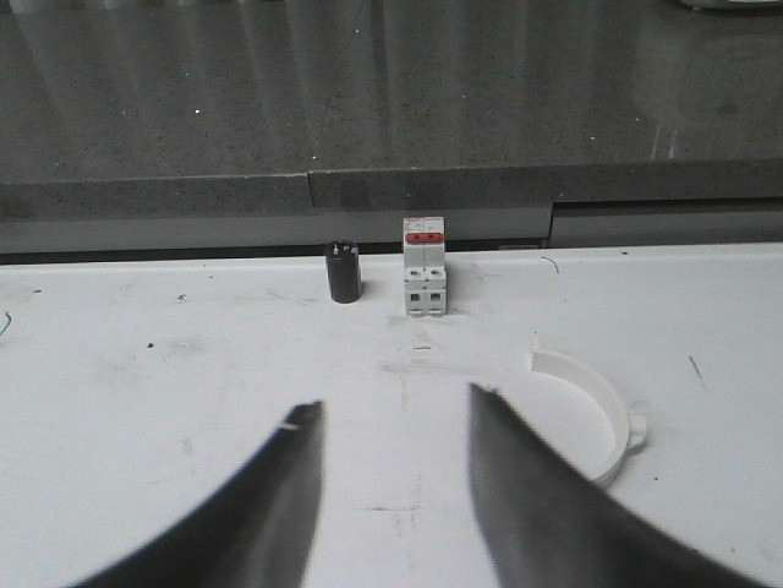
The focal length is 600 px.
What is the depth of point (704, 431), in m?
0.419
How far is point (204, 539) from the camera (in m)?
0.071
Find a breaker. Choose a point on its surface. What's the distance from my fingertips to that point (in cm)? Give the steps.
Where the fingertips would meet: pixel (403, 445), depth ≈ 11.7 cm
Breaker: pixel (422, 233), depth ≈ 49.9 cm
Ahead = object depth - fingertip depth = 49.9 - 11.7 = 38.2 cm
Right of the fingertips ≈ 2.6 cm
Down from the fingertips ≈ -7.1 cm
Total distance = √(ahead² + right² + down²) = √(38.2² + 2.6² + (-7.1)²) = 38.9 cm
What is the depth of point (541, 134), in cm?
57.7
